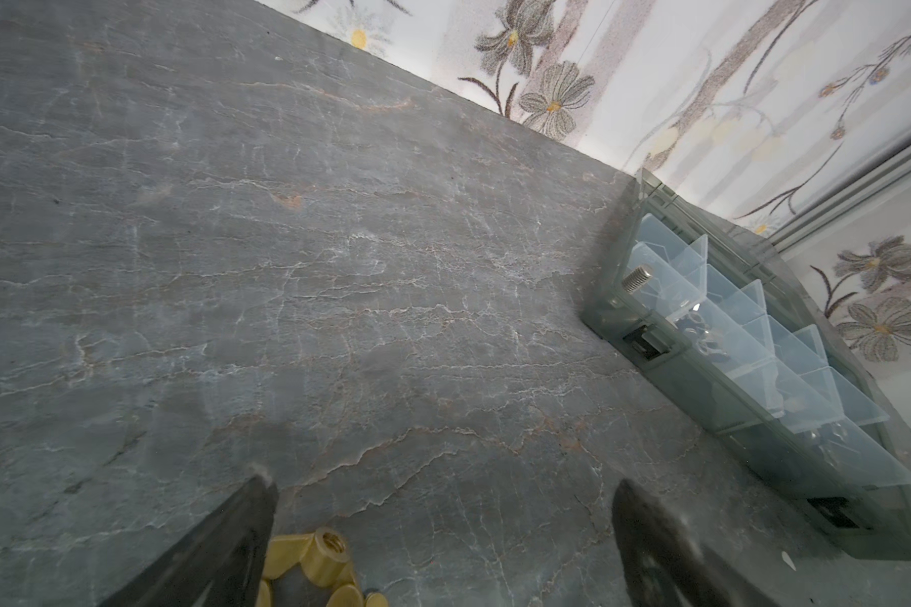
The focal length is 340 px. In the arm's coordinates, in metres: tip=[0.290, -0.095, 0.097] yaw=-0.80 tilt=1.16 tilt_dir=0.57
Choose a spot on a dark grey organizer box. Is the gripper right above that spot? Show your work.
Dark grey organizer box: pixel (757, 433)
Spot straight below the gripper: (364, 524)
Offset right in the image ≈ 0.288 m
Offset up in the image ≈ 0.063 m
Image right, in the arm's axes = (cos(yaw), sin(yaw)) = (cos(-0.80), sin(-0.80)) = (0.697, -0.717)
Image up, in the arm's axes = (-sin(yaw), cos(yaw)) = (0.717, 0.697)
Move = offset right × image right + offset up × image up = 0.288 × (0.697, -0.717) + 0.063 × (0.717, 0.697) = (0.246, -0.163) m
New position = tip + move = (0.290, -0.095) + (0.246, -0.163) = (0.536, -0.258) m
Length of the move = √(0.246² + (-0.163)²) = 0.295 m
Lined up (within 0.02 m)? 0.295 ≥ 0.02, so no
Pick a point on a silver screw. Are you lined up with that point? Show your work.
Silver screw: pixel (642, 272)
Spot straight below the gripper: (364, 524)
Offset right in the image ≈ 0.202 m
Offset up in the image ≈ 0.173 m
Image right, in the arm's axes = (cos(yaw), sin(yaw)) = (cos(-0.80), sin(-0.80)) = (0.697, -0.717)
Image up, in the arm's axes = (-sin(yaw), cos(yaw)) = (0.717, 0.697)
Move = offset right × image right + offset up × image up = 0.202 × (0.697, -0.717) + 0.173 × (0.717, 0.697) = (0.265, -0.024) m
New position = tip + move = (0.290, -0.095) + (0.265, -0.024) = (0.555, -0.119) m
Length of the move = √(0.265² + (-0.024)²) = 0.266 m
Lined up (within 0.02 m)? 0.266 ≥ 0.02, so no
